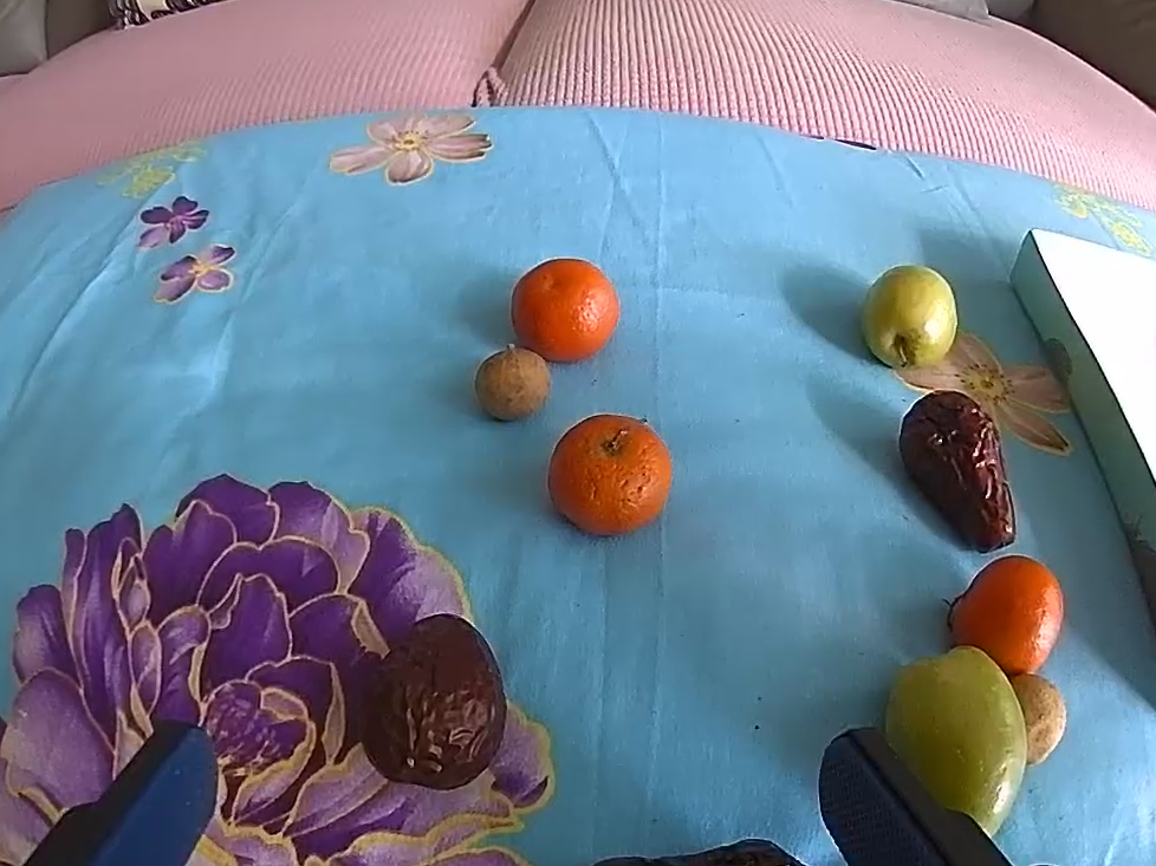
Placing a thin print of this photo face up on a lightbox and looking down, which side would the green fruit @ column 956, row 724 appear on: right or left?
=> Right.
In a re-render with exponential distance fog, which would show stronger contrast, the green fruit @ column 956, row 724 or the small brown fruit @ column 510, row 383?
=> The green fruit.
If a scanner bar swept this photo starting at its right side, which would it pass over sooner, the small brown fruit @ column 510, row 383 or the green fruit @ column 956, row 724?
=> The green fruit.
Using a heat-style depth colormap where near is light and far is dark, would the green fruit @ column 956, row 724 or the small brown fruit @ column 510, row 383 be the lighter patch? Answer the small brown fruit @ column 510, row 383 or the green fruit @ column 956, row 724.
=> The green fruit.
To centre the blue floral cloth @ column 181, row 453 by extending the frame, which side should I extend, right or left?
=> Left.
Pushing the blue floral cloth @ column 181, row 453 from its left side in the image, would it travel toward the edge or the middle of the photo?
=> The middle.
